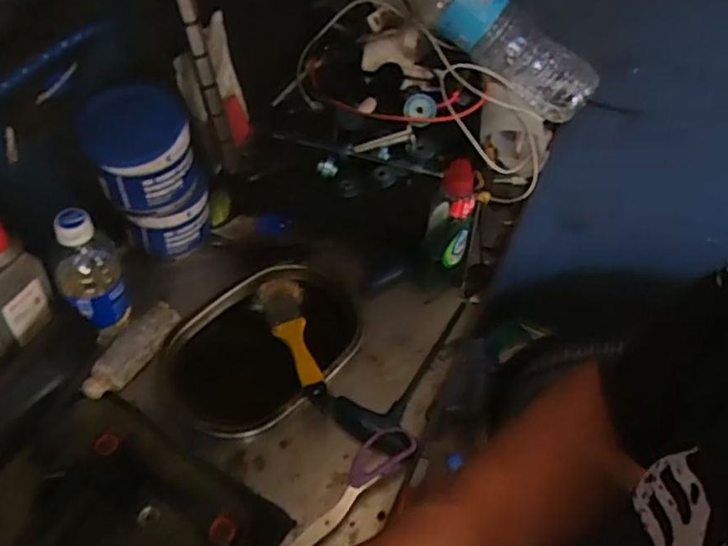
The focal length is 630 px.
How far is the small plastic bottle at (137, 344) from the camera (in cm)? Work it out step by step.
Opposite edges: (171, 307), (88, 397)
Actual span ≈ 12.4 cm
Span in the image = √((171 − 88)² + (397 − 307)²) = 122 px
Distance from the camera = focal length × actual span / span in the image = 630 × 12.4 / 122 = 64.0 cm
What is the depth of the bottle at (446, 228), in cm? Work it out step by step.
Opposite edges: (463, 158), (438, 281)
Actual span ≈ 13.6 cm
Span in the image = √((463 − 438)² + (281 − 158)²) = 126 px
Distance from the camera = focal length × actual span / span in the image = 630 × 13.6 / 126 = 68.0 cm
